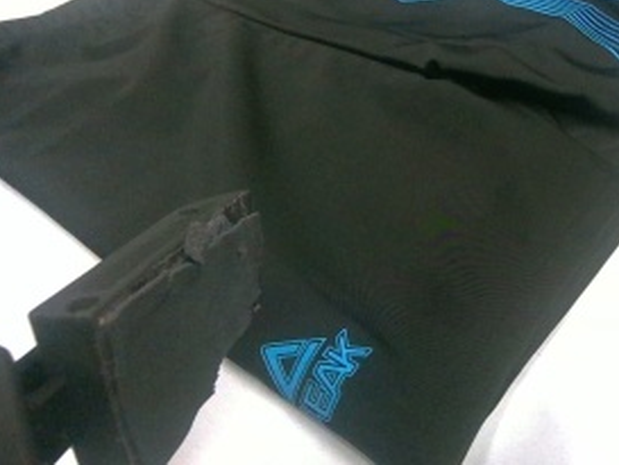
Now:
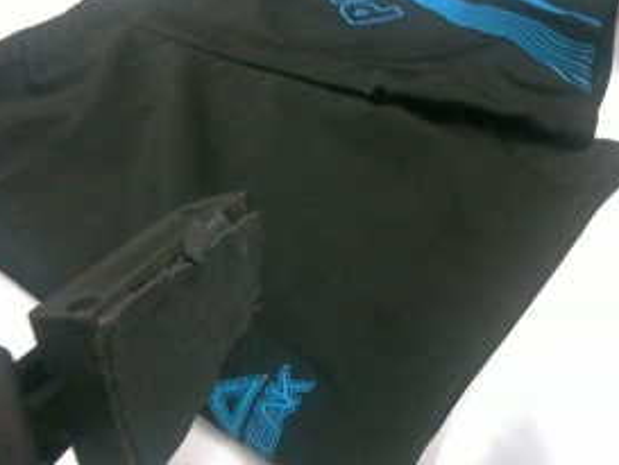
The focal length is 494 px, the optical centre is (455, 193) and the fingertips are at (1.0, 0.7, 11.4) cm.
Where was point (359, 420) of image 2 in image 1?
[418, 389]
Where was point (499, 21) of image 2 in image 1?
[552, 2]
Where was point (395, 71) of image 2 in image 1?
[449, 46]
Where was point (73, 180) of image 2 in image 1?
[130, 141]
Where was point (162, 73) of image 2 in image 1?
[215, 41]
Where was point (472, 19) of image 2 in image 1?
out of view
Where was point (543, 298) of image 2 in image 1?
[600, 280]
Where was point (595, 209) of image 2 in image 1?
out of view
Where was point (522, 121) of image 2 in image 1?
[578, 101]
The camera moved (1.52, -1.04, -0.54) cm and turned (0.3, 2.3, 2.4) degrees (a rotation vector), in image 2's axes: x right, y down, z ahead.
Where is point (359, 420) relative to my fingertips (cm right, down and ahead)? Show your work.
In image 1: (418, 389)
Lens distortion: small
With the camera's turn undone = (418, 389) rotated by (-0.3, -2.3, -2.4) degrees = (406, 394)
Parallax in x = 406 - 359 = 47 px
Pixels from centre = 406 - 455 = -49 px
Depth = (focal length * move right - pixels from centre * move ahead) / parallax = (494 * 1.52 - (-49) * (-0.54)) / 47 = (750.88 - 26.46) / 47 = 724.42 / 47 = 15.4 cm
Right of the camera = (x - centre x) * depth / focal length = (359 - 455) * 15.4 / 494 = -3.0 cm
Down from the camera = (y - centre y) * depth / focal length = (420 - 193) * 15.4 / 494 = 7.1 cm
From the fingertips = (right, down, depth) - fingertips = (-3.0, 7.1, 15.4) - (1.0, 0.7, 11.4) = (-4.0, 6.4, 4.0) cm
Between the fingers? no
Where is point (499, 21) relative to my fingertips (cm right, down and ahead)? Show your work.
In image 1: (552, 2)
Lens distortion: small
With the camera's turn undone = (552, 2) rotated by (-0.3, -2.3, -2.4) degrees = (523, 3)
Parallax in x = 523 - 499 = 24 px
Pixels from centre = 523 - 455 = 68 px
Depth = (focal length * move right - pixels from centre * move ahead) / parallax = (494 * 1.52 - 68 * (-0.54)) / 24 = (750.88 - (-36.72)) / 24 = 787.6 / 24 = 32.8 cm
Right of the camera = (x - centre x) * depth / focal length = (499 - 455) * 32.8 / 494 = 2.9 cm
Down from the camera = (y - centre y) * depth / focal length = (21 - 193) * 32.8 / 494 = -11.4 cm
From the fingertips = (right, down, depth) - fingertips = (2.9, -11.4, 32.8) - (1.0, 0.7, 11.4) = (1.9, -12.1, 21.4) cm
Between the fingers? no
